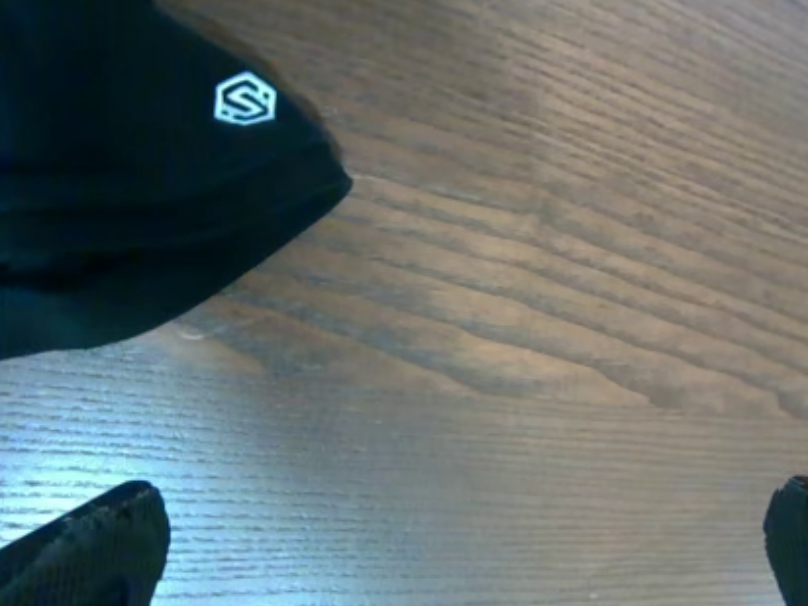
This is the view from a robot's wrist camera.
<question>Align with the small white logo seen at [244, 93]: left or right?
[A] left
[B] right</question>
<answer>A</answer>
<question>Align with the black garment seen at [40, 246]: left or right?
[A] left
[B] right</question>
<answer>A</answer>
<question>What vertical offset, in the gripper frame, lies between the small white logo seen at [244, 93] and the gripper's approach axis?
[A] up 1.6 in
[B] down 1.6 in</question>
<answer>A</answer>
<question>What's the remaining forward stroke to the small white logo seen at [244, 93]?
[A] 4.9 in
[B] 7.1 in</question>
<answer>A</answer>
<question>Along the approach vector, what's the offset from the TCP to the black garment seen at [40, 246]?
[A] 26.5 in
[B] 3.2 in
[C] 6.4 in
[D] 13.1 in</question>
<answer>B</answer>
